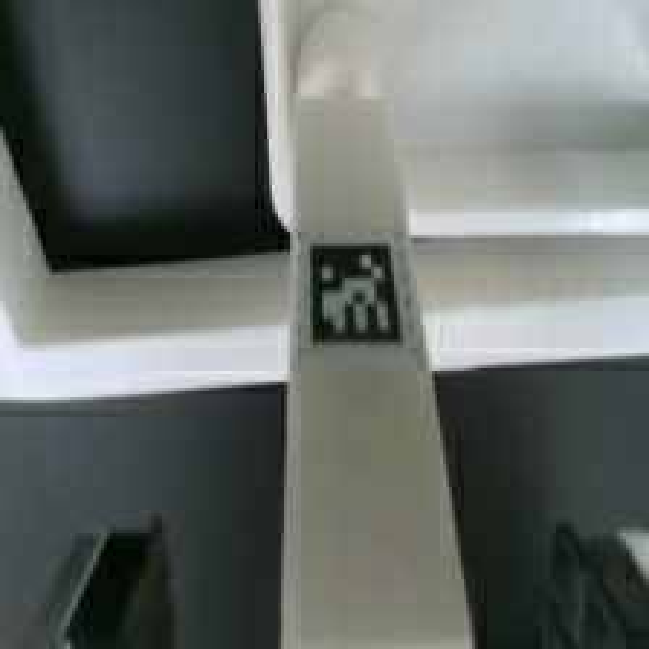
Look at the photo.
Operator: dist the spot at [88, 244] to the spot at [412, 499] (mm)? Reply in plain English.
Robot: Somewhere around 192 mm.
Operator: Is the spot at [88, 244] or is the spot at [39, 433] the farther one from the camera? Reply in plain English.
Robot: The spot at [39, 433] is deeper.
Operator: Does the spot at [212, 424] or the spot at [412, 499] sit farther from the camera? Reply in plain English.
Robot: That's the spot at [212, 424].
